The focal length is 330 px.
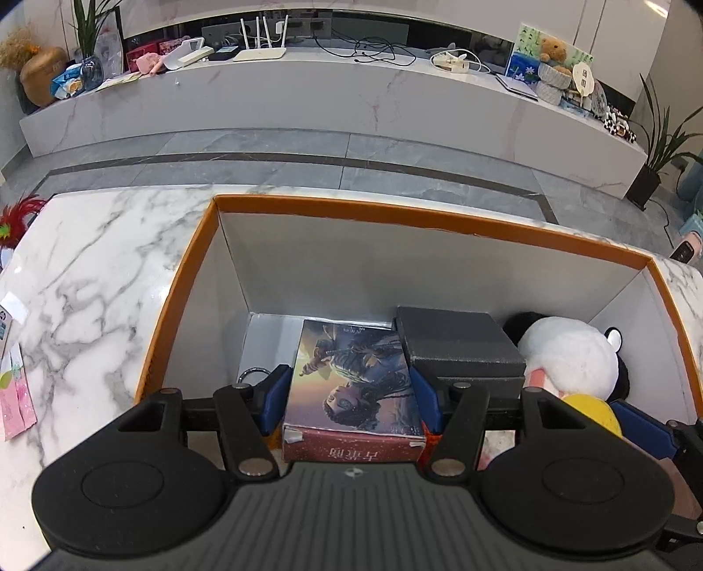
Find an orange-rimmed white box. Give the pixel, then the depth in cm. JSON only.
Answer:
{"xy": [396, 215], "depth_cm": 15.3}

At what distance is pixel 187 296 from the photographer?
130 mm

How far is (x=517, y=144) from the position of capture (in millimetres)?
1105

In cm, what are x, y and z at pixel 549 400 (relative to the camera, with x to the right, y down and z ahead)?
(5.9, 3.1, 8.1)

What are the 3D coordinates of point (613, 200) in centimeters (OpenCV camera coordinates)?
(126.8, -46.2, 116.6)

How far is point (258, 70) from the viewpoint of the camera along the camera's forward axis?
3.141 feet

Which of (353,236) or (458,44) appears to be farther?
(458,44)

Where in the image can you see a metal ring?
(253, 374)

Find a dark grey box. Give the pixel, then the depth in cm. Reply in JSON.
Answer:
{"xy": [457, 347], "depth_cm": 16.8}

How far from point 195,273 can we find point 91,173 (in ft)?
4.94

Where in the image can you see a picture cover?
[356, 369]

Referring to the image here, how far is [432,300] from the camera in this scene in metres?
0.21

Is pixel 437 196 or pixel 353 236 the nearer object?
pixel 353 236

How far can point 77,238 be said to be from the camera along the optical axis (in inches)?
10.93

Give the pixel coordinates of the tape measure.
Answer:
[591,413]

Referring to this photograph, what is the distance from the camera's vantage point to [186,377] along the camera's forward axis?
130 millimetres

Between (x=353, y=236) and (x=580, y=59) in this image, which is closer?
(x=353, y=236)

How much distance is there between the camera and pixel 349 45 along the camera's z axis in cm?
106.3

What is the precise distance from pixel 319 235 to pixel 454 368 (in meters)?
0.10

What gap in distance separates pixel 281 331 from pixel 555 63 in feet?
4.82

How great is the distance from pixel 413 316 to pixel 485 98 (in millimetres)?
1164

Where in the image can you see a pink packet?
[13, 409]

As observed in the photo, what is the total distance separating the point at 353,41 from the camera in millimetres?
1077
